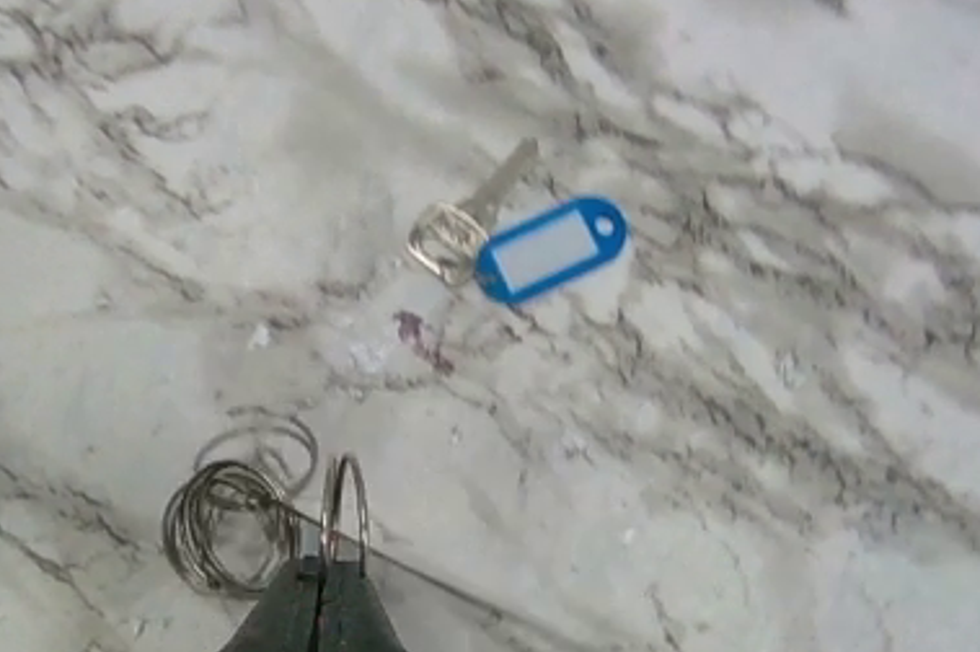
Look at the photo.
(1) How wide must the gripper open to fit around the blue tag? Roughly is fine.
Solution: 2 cm
(2) Please compute the straight-line distance between the small key at (446, 239) and the blue tag at (564, 241). Roughly is fine.
Solution: 4 cm
(3) Along whichever side is longest, how long is the blue tag? Roughly is fine.
Solution: 5 cm
(4) the depth at the blue tag? Roughly is fine.
Solution: 31 cm
